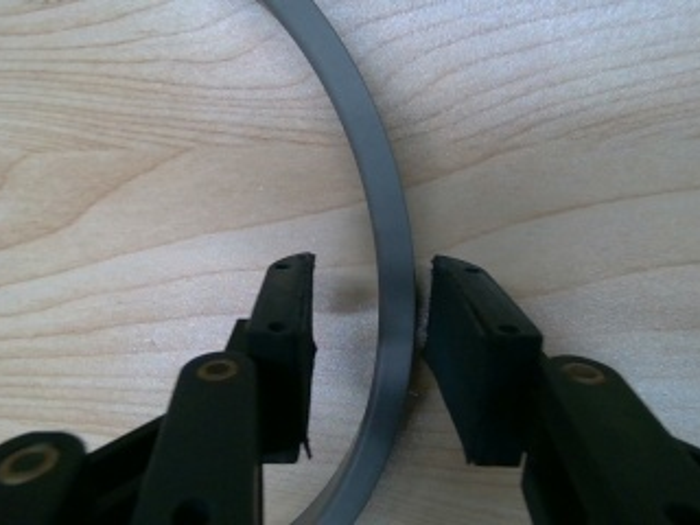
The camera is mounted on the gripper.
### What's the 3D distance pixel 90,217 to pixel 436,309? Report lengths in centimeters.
Around 10.3 cm.

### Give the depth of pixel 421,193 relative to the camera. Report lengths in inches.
Around 4.4 in.

